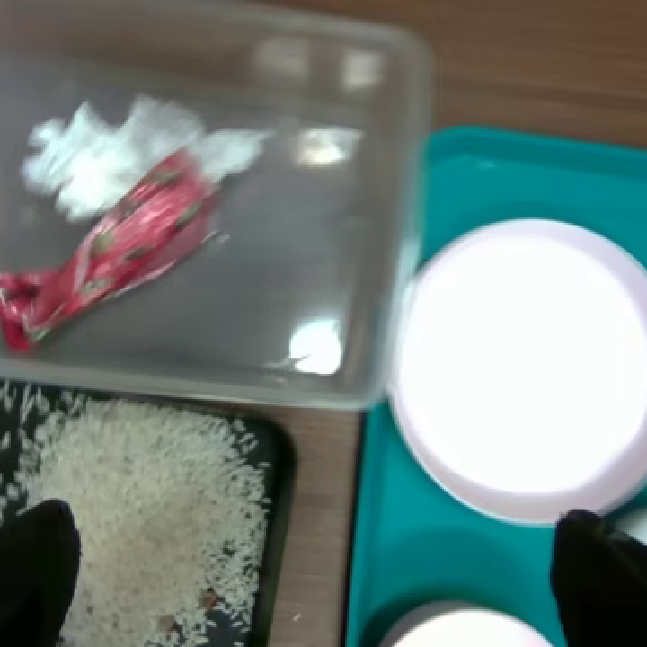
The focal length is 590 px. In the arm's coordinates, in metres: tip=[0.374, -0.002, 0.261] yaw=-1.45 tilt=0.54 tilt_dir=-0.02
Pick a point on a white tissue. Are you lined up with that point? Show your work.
White tissue: pixel (94, 159)
Going straight down, the gripper lands at: (279, 413)
Error right in the picture ≈ -0.104 m
Error up in the picture ≈ 0.141 m
Picture right, in the arm's axes = (cos(yaw), sin(yaw)) = (cos(-1.45), sin(-1.45)) = (0.121, -0.993)
Picture up, in the arm's axes = (-sin(yaw), cos(yaw)) = (0.993, 0.121)
Move = error right * picture right + error up * picture up = -0.104 * (0.121, -0.993) + 0.141 * (0.993, 0.121) = (0.127, 0.120) m
Target = tip + move = (0.374, -0.002) + (0.127, 0.120) = (0.501, 0.118) m
Distance to move = sqrt(0.127^2 + 0.120^2) = 0.175 m
Lined up (within 0.02 m)? 0.175 >= 0.02, so no
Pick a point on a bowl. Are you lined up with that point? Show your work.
Bowl: pixel (538, 389)
Going straight down, the gripper lands at: (279, 413)
Error right in the picture ≈ 0.166 m
Error up in the picture ≈ 0.016 m
Picture right, in the arm's axes = (cos(yaw), sin(yaw)) = (cos(-1.45), sin(-1.45)) = (0.121, -0.993)
Picture up, in the arm's axes = (-sin(yaw), cos(yaw)) = (0.993, 0.121)
Move = error right * picture right + error up * picture up = 0.166 * (0.121, -0.993) + 0.016 * (0.993, 0.121) = (0.036, -0.163) m
Target = tip + move = (0.374, -0.002) + (0.036, -0.163) = (0.410, -0.165) m
Distance to move = sqrt(0.036^2 + (-0.163)^2) = 0.167 m
Lined up (within 0.02 m)? 0.167 >= 0.02, so no
